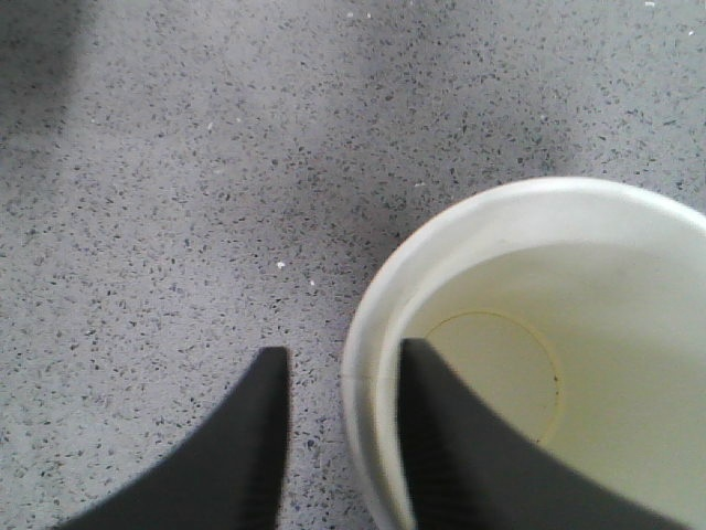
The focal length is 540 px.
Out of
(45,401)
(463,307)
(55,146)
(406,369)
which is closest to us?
(406,369)

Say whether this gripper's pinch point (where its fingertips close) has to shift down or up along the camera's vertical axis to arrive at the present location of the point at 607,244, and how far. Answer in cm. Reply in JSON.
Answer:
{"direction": "up", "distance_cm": 2.9}

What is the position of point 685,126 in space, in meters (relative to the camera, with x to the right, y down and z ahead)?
(0.156, -0.052, 0.248)

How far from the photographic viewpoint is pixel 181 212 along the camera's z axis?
26.3cm

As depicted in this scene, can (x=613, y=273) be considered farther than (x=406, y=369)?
Yes

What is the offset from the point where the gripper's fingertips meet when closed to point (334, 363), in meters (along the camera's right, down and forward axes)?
(-0.003, 0.024, 0.118)

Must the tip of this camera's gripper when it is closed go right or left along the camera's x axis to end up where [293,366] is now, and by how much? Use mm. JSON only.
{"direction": "left", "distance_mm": 21}

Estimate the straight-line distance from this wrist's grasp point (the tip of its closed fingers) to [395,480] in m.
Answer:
0.02

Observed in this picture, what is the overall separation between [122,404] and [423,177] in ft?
0.56

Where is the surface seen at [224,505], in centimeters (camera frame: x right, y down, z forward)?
(-1.3, 3.0, 6.3)

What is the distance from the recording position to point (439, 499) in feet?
0.27

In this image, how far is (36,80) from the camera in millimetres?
291

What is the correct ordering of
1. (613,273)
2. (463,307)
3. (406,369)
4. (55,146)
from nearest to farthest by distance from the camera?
(406,369) < (613,273) < (463,307) < (55,146)

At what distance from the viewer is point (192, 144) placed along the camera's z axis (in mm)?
272

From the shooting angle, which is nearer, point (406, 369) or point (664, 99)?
point (406, 369)

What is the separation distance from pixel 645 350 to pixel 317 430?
135 millimetres

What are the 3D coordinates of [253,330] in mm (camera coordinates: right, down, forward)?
(-40, 40, 245)

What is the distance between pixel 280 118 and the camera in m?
0.27

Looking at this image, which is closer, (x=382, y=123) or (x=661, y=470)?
(x=661, y=470)

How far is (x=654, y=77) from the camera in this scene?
0.26 meters

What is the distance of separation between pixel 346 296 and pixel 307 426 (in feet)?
0.19

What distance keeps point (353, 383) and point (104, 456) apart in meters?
0.18

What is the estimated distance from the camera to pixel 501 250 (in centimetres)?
14.1

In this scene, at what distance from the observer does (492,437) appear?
0.08 m

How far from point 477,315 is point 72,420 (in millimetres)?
184

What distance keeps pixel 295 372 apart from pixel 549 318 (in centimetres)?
10.9

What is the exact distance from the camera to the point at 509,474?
7.0 cm
